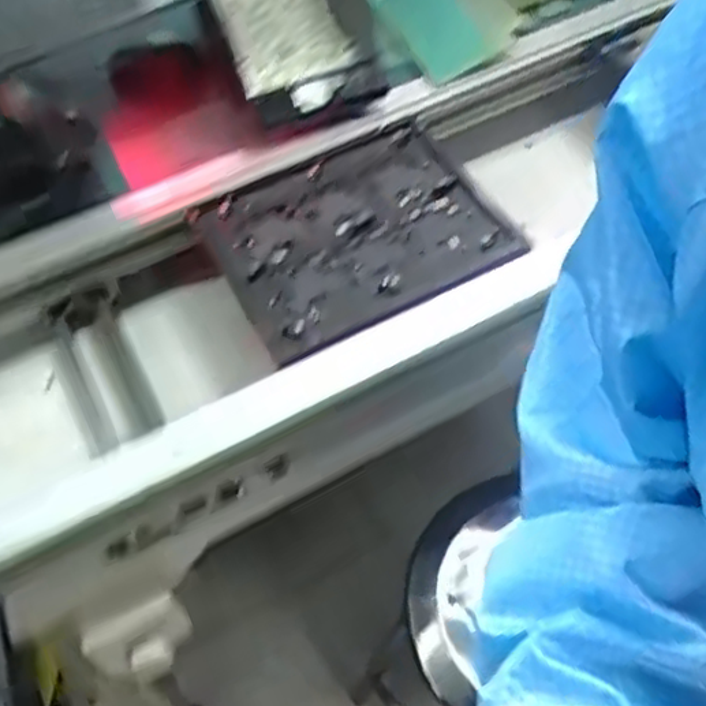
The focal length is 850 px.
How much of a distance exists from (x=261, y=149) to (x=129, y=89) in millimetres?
155

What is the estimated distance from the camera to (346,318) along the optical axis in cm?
76.0

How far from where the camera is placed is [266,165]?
0.875m

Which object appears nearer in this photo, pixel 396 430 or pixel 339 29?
pixel 396 430

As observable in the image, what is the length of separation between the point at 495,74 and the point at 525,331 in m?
0.297

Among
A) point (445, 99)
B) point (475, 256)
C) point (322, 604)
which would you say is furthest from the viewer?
point (322, 604)

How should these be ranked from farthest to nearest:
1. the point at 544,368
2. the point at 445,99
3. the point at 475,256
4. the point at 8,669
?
the point at 8,669 → the point at 445,99 → the point at 475,256 → the point at 544,368

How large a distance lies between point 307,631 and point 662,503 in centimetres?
104.3

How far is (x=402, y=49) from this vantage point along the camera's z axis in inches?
35.66

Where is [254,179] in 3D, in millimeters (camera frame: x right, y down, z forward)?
(-101, -178, 875)

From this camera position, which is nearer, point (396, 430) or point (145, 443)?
point (145, 443)

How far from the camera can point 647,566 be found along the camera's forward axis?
35.4 centimetres

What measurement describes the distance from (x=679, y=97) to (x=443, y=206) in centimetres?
56.0

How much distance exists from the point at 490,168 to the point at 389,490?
0.603 meters

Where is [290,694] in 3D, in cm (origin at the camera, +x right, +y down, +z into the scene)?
(-9.5, 51.5, 129.2)

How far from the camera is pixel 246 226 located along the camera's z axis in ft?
2.730

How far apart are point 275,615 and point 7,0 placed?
928mm

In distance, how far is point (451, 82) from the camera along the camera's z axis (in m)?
0.906

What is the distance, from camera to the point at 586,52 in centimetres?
94.7

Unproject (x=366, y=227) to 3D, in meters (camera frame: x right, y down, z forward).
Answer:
(0.013, -0.123, 0.833)

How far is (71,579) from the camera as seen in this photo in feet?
2.443

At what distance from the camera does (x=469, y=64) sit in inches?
36.23

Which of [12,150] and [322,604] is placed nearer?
[12,150]
